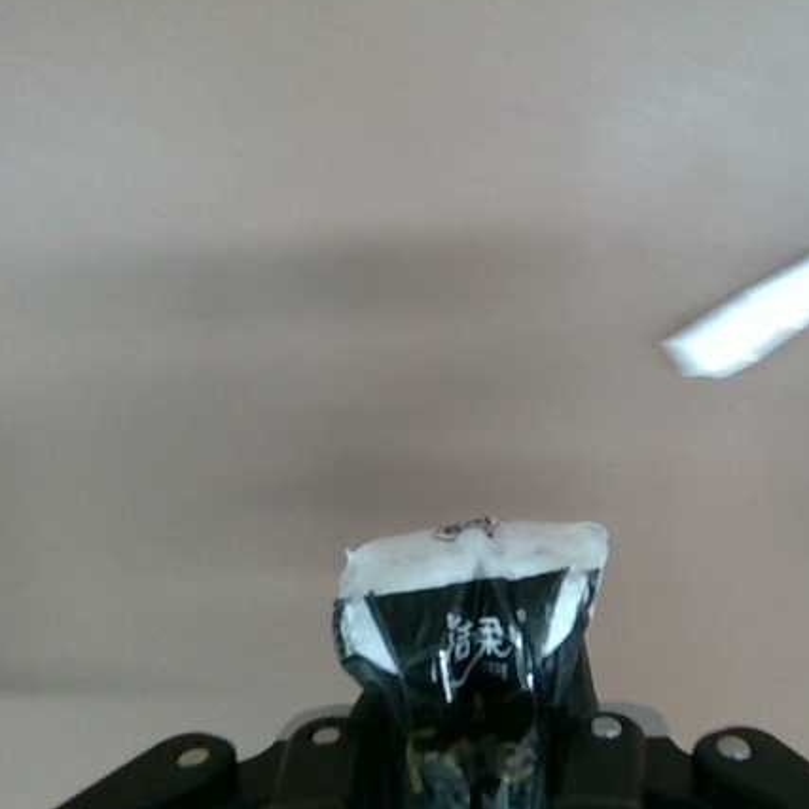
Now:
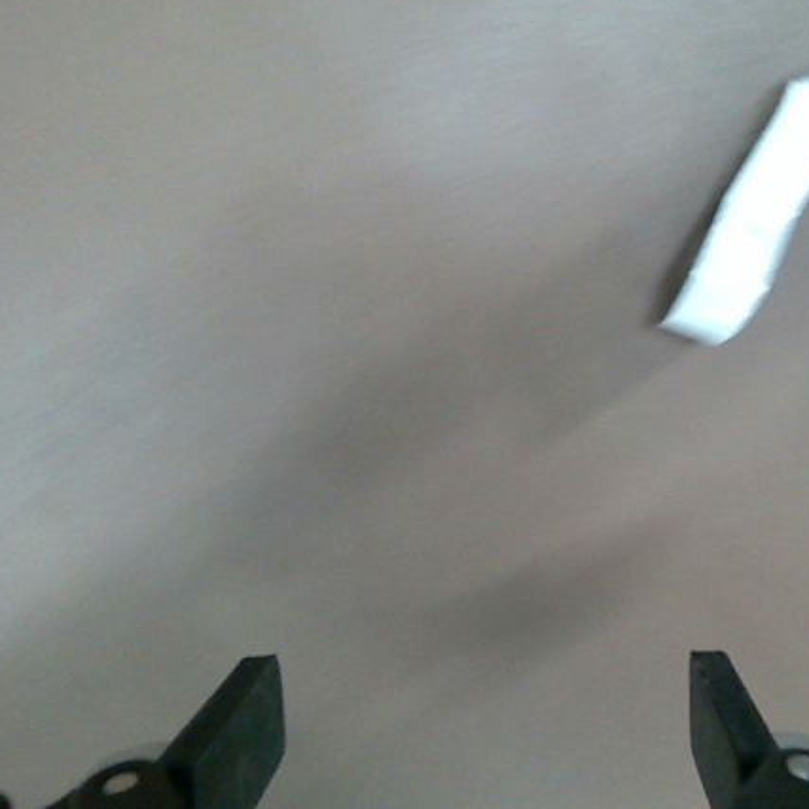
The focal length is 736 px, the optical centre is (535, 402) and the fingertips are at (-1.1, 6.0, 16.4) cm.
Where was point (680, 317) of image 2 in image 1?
[678, 344]
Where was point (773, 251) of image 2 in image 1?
[769, 338]
